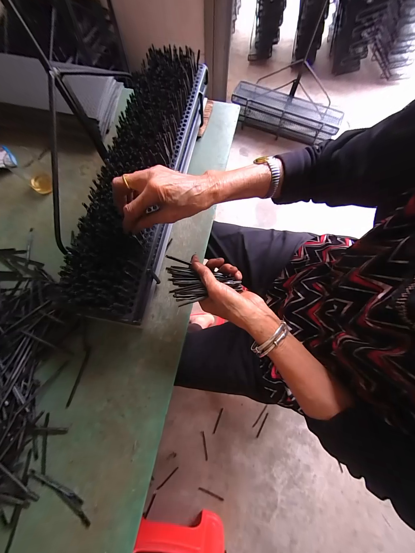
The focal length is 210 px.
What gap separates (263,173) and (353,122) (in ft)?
6.461

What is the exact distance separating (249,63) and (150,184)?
208.9cm

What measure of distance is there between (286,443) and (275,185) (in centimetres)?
101.6

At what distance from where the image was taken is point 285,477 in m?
0.843

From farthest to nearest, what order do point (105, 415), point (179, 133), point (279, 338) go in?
point (179, 133) → point (105, 415) → point (279, 338)

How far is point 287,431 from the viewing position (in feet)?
2.868

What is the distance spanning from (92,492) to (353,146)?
664 mm

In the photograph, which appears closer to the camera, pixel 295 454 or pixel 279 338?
pixel 279 338

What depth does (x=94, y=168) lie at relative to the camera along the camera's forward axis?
53.8cm

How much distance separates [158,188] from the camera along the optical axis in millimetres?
262

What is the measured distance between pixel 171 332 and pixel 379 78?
2.235 meters

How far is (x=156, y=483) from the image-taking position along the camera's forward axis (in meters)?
0.813

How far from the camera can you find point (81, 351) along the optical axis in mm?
408

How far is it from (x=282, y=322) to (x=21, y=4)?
136.2 centimetres

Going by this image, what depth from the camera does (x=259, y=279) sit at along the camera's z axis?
1.662ft

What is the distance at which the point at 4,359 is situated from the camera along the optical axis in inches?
15.48

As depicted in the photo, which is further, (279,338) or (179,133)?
(179,133)

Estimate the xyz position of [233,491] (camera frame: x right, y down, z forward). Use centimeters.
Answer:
(10.2, 85.2, 82.9)

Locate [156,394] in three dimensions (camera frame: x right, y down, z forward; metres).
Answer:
(-0.094, 0.218, 0.386)

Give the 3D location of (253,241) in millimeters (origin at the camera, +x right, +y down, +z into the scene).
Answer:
(118, -89, 536)

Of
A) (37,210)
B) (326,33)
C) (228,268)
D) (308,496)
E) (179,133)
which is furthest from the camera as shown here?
(326,33)

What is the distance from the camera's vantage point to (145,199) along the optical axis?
269 mm
